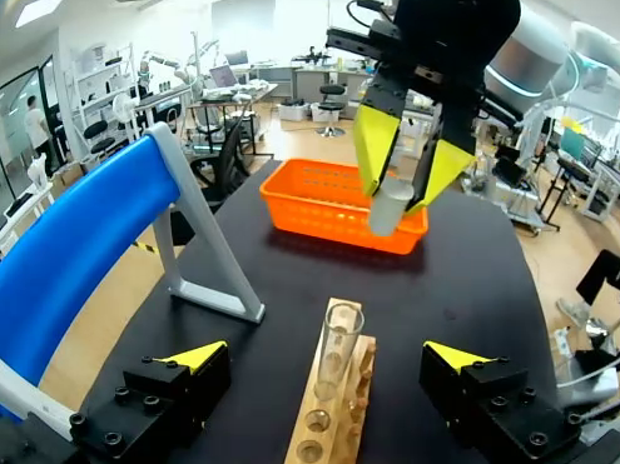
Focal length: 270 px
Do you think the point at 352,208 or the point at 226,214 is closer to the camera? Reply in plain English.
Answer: Out of the point at 352,208 and the point at 226,214, closest to the camera is the point at 352,208.
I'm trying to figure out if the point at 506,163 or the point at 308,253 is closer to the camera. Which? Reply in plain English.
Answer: Out of the point at 506,163 and the point at 308,253, closest to the camera is the point at 308,253.
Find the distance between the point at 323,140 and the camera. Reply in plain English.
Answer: Relative to the camera, the point at 323,140 sits at a depth of 2.960 metres.
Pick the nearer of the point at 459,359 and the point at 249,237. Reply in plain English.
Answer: Looking at the point at 459,359 and the point at 249,237, what sits nearer the lens is the point at 459,359.
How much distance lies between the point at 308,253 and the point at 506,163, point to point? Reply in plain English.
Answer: The direct distance between the point at 308,253 and the point at 506,163 works out to 2.081 metres.
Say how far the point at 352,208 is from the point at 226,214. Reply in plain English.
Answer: Between the point at 352,208 and the point at 226,214, the distance is 0.284 metres.
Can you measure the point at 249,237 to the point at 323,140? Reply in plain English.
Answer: Between the point at 249,237 and the point at 323,140, the distance is 2.700 metres.
